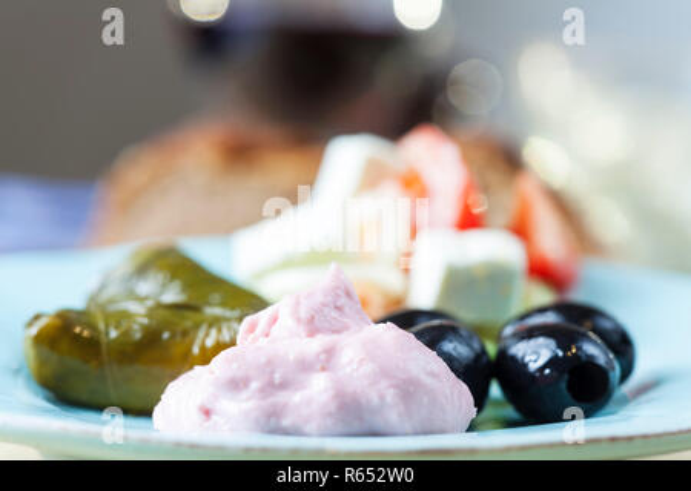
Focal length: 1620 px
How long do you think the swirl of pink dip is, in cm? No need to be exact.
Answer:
5 centimeters
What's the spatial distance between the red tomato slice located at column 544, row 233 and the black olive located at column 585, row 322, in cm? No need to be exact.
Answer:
10 centimeters
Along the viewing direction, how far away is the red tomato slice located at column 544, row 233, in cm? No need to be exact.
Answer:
42 centimeters
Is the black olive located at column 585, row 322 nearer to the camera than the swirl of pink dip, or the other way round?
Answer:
The swirl of pink dip
